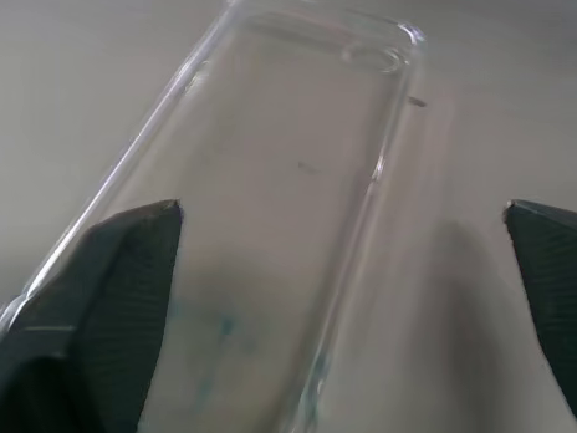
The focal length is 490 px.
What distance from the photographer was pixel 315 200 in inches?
4.69

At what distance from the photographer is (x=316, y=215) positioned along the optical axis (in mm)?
117

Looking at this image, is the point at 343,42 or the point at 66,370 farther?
the point at 343,42

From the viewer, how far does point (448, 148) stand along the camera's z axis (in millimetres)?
126

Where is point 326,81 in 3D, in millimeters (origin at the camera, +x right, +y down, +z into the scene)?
(11, -38, 137)

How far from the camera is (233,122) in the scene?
12.9 cm

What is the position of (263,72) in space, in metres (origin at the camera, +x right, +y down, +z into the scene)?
(-0.007, -0.041, 0.138)

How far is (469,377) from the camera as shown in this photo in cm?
9.7

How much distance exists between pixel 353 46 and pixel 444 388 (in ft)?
0.318

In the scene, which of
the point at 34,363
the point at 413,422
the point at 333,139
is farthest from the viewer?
the point at 333,139

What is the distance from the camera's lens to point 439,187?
4.74 inches

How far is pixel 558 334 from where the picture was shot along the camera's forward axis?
80 mm

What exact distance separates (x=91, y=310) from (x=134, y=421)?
0.022m

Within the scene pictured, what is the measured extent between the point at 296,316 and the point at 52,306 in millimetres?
53

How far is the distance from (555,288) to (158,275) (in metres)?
0.067

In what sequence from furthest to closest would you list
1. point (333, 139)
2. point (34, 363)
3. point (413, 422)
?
point (333, 139)
point (413, 422)
point (34, 363)

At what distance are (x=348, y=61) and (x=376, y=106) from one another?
0.058 feet

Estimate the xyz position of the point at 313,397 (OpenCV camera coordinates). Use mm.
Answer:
(5, 35, 95)

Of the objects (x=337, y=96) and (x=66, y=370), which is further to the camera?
(x=337, y=96)

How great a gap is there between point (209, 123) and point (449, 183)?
2.49 inches

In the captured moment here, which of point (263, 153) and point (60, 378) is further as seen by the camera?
point (263, 153)

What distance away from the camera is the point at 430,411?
0.309 feet

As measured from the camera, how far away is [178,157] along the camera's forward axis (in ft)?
0.399
